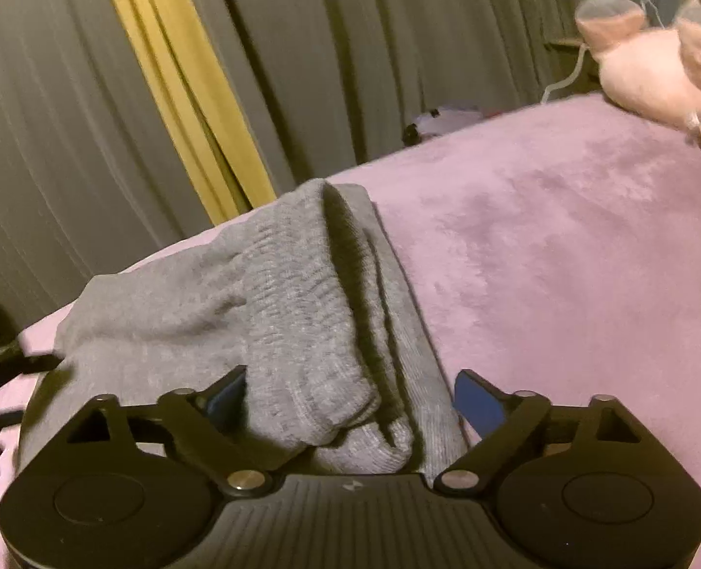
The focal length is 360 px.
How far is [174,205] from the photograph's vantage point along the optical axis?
1085mm

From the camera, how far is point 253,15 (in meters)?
0.822

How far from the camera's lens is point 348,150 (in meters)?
1.125

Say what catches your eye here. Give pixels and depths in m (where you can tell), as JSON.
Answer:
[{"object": "pants", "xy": [276, 308]}, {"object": "blanket", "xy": [568, 250], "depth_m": 0.206}, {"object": "pink plush toy", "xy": [650, 71]}]

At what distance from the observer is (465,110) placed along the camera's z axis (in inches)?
41.28

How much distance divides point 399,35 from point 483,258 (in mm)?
1066

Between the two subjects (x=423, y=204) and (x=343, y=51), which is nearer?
(x=423, y=204)

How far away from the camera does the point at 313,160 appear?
112.0cm

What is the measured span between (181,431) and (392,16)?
1226mm

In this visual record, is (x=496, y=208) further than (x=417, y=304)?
Yes

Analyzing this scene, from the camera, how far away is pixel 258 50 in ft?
2.912

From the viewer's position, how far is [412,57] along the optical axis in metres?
1.001

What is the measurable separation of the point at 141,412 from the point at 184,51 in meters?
1.136

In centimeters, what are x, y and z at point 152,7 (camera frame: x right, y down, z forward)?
(-58.9, -82.2, 71.3)

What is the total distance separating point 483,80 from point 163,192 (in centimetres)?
115.3

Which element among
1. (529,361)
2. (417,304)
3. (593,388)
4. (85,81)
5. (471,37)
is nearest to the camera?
(593,388)

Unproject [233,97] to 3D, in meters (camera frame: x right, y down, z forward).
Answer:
(-0.351, -0.561, 0.945)

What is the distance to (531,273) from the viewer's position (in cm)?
20.4
